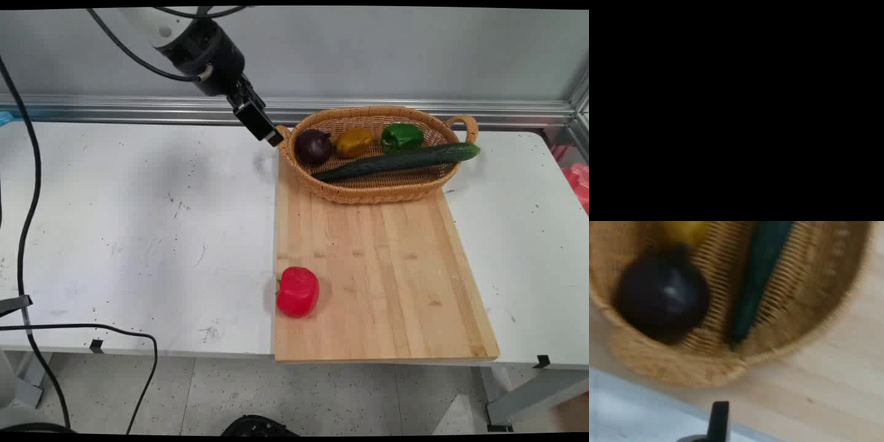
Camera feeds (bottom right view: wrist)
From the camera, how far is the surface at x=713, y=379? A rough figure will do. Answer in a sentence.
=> The distance between the lens and the surface at x=713, y=379 is 38 cm.
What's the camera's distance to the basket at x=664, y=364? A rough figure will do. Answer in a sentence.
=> Measured from the camera, the basket at x=664, y=364 is 38 cm away.
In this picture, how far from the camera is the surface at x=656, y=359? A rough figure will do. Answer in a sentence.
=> Measured from the camera, the surface at x=656, y=359 is 38 cm away.
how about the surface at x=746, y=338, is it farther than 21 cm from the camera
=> Yes
